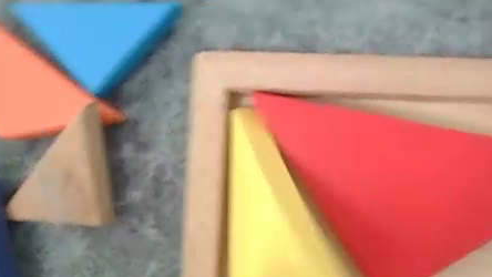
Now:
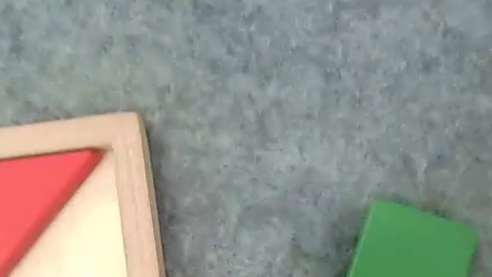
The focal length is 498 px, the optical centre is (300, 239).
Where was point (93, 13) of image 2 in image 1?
out of view
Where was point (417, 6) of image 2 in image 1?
out of view
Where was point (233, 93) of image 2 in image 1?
out of view
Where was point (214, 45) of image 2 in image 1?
out of view
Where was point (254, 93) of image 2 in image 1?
out of view
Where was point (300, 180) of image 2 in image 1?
out of view
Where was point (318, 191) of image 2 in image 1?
out of view
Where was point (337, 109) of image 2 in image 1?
out of view
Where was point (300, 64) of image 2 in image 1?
out of view
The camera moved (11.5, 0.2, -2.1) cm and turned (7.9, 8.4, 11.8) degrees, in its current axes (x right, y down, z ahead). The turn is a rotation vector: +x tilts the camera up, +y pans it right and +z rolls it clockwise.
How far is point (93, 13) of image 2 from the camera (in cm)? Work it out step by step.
Match in image 1: out of view, so can't triangulate
Depth by eye ≈ 17.2 cm
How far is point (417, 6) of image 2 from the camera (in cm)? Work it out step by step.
Match in image 1: out of view, so can't triangulate
Depth by eye ≈ 17.7 cm
